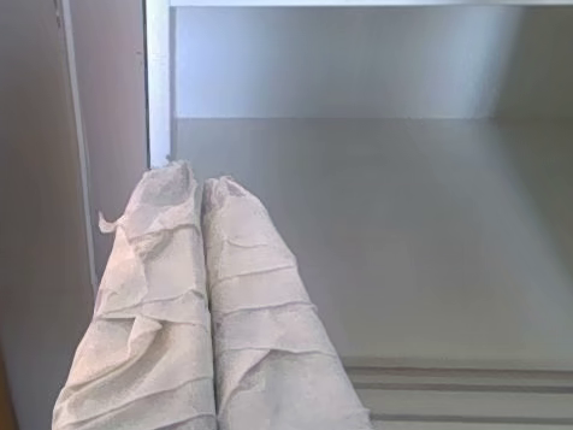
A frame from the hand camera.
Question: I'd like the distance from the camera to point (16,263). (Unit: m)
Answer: 0.63 m

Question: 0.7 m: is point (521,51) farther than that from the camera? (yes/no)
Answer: Yes

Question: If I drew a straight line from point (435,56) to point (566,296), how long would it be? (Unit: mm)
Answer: 411 mm

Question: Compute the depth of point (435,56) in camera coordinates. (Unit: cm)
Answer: 126 cm

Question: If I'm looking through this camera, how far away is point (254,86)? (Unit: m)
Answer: 1.26 m

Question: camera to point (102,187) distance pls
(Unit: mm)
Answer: 598 mm

